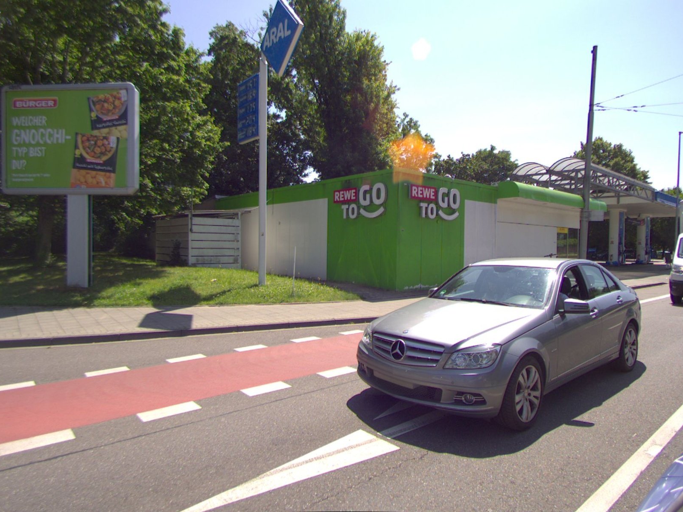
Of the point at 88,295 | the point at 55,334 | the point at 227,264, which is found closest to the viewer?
the point at 55,334

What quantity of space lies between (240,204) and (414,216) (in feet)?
35.7

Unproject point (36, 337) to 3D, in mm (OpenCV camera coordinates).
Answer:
(-5045, 1302, 7120)

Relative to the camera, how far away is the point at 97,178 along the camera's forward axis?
11429 mm

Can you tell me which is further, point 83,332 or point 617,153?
point 617,153

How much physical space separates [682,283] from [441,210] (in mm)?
7260

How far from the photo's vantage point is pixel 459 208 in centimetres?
1521

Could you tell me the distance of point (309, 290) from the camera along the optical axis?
1227 cm

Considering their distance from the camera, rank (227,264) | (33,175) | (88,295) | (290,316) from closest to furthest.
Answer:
(290,316) < (88,295) < (33,175) < (227,264)

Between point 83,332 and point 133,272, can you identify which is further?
point 133,272

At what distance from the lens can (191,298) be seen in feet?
35.5

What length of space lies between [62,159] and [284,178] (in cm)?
1768

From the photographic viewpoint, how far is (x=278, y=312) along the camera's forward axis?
30.8 ft

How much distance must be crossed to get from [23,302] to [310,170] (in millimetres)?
20789

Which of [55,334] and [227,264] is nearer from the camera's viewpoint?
[55,334]

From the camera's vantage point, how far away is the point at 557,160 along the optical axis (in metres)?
23.3

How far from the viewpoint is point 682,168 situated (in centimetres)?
3181

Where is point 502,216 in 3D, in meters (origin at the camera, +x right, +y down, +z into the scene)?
(6.67, -1.59, 17.44)

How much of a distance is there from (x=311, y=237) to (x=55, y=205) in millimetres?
8944

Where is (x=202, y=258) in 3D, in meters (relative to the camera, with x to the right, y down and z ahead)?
(-5.46, 0.10, 16.84)

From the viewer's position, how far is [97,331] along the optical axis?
7491 mm

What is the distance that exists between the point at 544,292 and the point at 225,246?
14254 millimetres

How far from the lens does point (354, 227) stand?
14768mm
